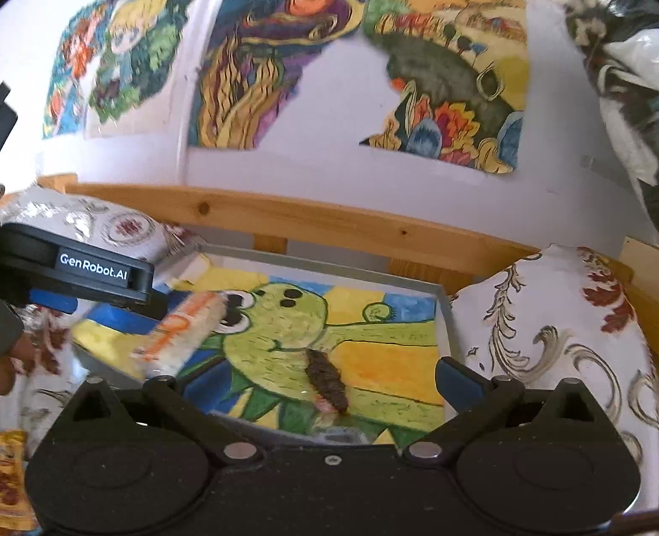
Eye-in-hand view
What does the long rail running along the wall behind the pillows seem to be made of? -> It seems to be made of wood.
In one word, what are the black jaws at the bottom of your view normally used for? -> Gripping
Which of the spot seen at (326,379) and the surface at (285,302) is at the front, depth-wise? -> The spot seen at (326,379)
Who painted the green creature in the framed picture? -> Can't tell from the photo.
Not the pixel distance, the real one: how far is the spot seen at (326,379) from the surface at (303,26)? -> Approx. 19.6 inches
